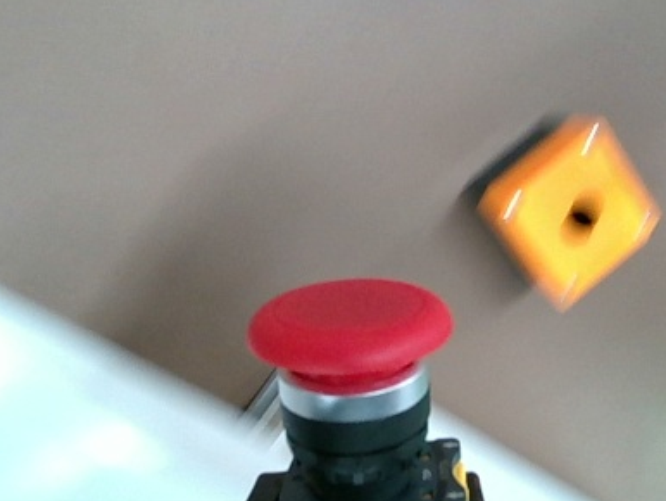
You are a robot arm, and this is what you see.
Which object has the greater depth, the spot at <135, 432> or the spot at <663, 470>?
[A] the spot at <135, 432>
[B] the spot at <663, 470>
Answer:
[B]
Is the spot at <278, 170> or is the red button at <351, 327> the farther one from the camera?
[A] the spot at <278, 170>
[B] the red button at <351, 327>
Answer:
[A]
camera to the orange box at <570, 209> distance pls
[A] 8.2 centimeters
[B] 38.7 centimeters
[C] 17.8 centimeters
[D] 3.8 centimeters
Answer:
[B]
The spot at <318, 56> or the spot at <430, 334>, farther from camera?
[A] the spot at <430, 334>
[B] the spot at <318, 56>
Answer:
[B]
